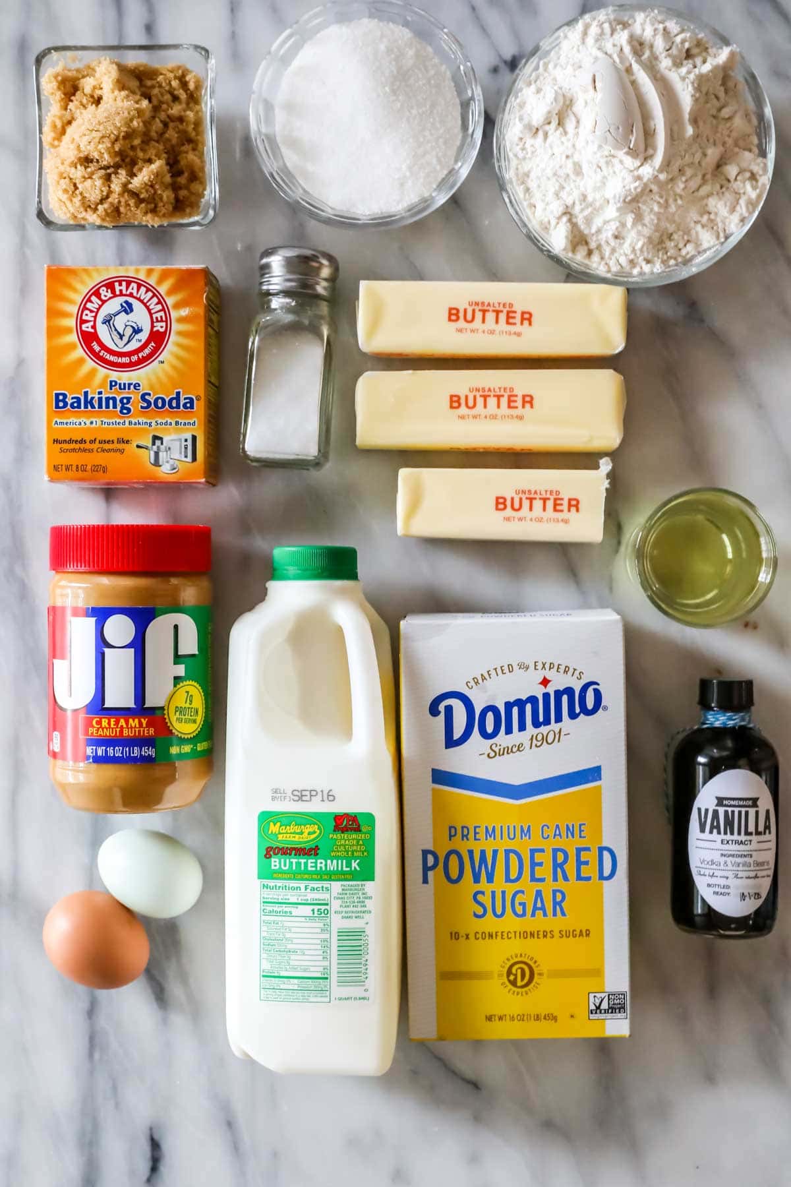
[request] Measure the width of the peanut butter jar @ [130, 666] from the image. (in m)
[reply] It's about 0.071 m across.
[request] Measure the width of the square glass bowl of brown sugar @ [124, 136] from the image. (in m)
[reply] It's about 0.081 m across.
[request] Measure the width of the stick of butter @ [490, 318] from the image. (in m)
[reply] It's about 0.033 m across.
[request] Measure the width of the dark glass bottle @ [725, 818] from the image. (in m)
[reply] It's about 0.047 m across.
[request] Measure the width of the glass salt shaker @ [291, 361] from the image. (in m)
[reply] It's about 0.039 m across.
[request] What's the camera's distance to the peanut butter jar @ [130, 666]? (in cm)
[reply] 57.3 cm from the camera.
